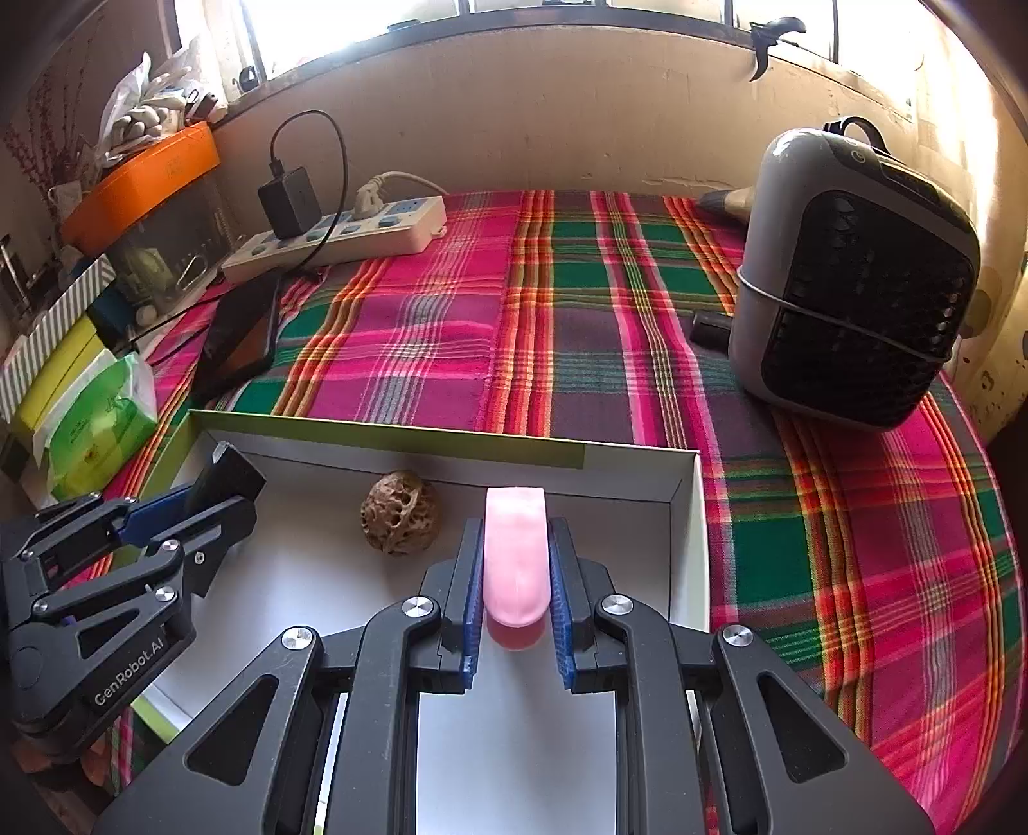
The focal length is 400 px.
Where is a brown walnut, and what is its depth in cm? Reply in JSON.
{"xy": [399, 519], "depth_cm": 12.8}
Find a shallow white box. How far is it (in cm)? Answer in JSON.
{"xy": [691, 514], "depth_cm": 11.3}
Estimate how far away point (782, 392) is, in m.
0.149
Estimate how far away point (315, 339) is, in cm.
23.7
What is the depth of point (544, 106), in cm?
31.2
